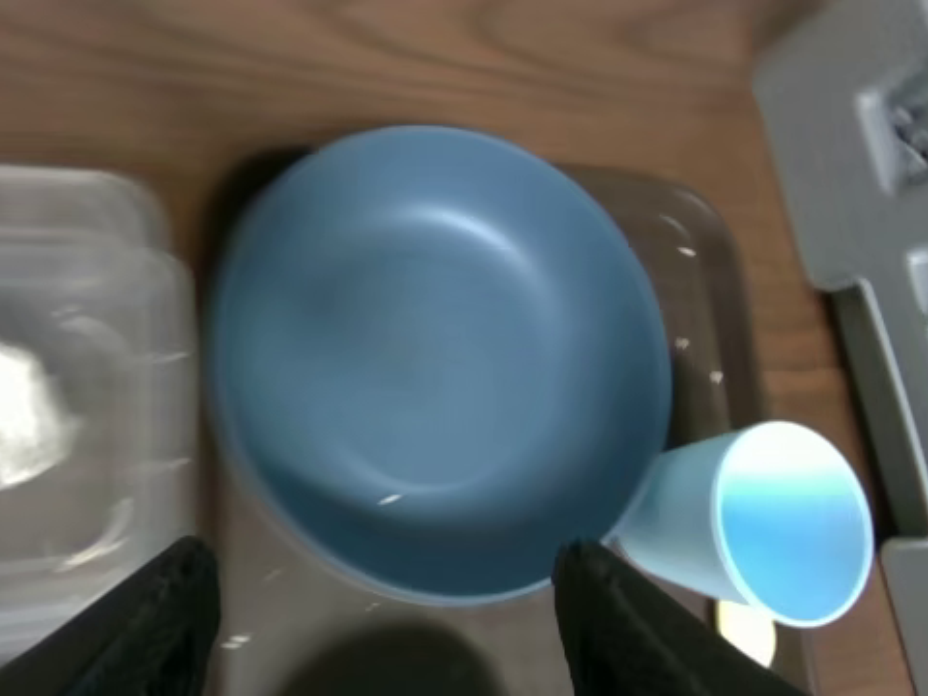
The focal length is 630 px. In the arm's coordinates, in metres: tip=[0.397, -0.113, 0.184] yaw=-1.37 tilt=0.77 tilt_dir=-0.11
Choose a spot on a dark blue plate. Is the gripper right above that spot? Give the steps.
Dark blue plate: at (439, 354)
Going straight down, the gripper lands at: (258, 537)
Error right in the picture ~ 0.081 m
Error up in the picture ~ 0.087 m
Picture right, in the arm's axes = (cos(yaw), sin(yaw)) = (cos(-1.37), sin(-1.37)) = (0.199, -0.980)
Picture up, in the arm's axes = (-sin(yaw), cos(yaw)) = (0.980, 0.199)
Move = error right * picture right + error up * picture up = 0.081 * (0.199, -0.980) + 0.087 * (0.980, 0.199) = (0.101, -0.062) m
New position = tip + move = (0.397, -0.113) + (0.101, -0.062) = (0.498, -0.175) m
Distance to move = sqrt(0.101**2 + (-0.062)**2) = 0.119 m
Lined up (within 0.02 m)? 0.119 >= 0.02, so no
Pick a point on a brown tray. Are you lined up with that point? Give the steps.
Brown tray: at (306, 621)
Going straight down, the gripper lands at: (258, 537)
Error right in the picture ~ 0.022 m
Error up in the picture ~ -0.034 m
Picture right, in the arm's axes = (cos(yaw), sin(yaw)) = (cos(-1.37), sin(-1.37)) = (0.199, -0.980)
Picture up, in the arm's axes = (-sin(yaw), cos(yaw)) = (0.980, 0.199)
Move = error right * picture right + error up * picture up = 0.022 * (0.199, -0.980) + (-0.034) * (0.980, 0.199) = (-0.029, -0.028) m
New position = tip + move = (0.397, -0.113) + (-0.029, -0.028) = (0.368, -0.141) m
Distance to move = sqrt((-0.029)**2 + (-0.028)**2) = 0.040 m
Lined up (within 0.02 m)? 0.040 >= 0.02, so no
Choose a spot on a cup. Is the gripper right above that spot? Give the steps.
Cup: at (743, 528)
Going straight down, the gripper lands at: (258, 537)
Error right in the picture ~ 0.220 m
Error up in the picture ~ 0.005 m
Picture right, in the arm's axes = (cos(yaw), sin(yaw)) = (cos(-1.37), sin(-1.37)) = (0.199, -0.980)
Picture up, in the arm's axes = (-sin(yaw), cos(yaw)) = (0.980, 0.199)
Move = error right * picture right + error up * picture up = 0.220 * (0.199, -0.980) + 0.005 * (0.980, 0.199) = (0.049, -0.215) m
New position = tip + move = (0.397, -0.113) + (0.049, -0.215) = (0.446, -0.328) m
Distance to move = sqrt(0.049**2 + (-0.215)**2) = 0.221 m
Lined up (within 0.02 m)? 0.221 >= 0.02, so no
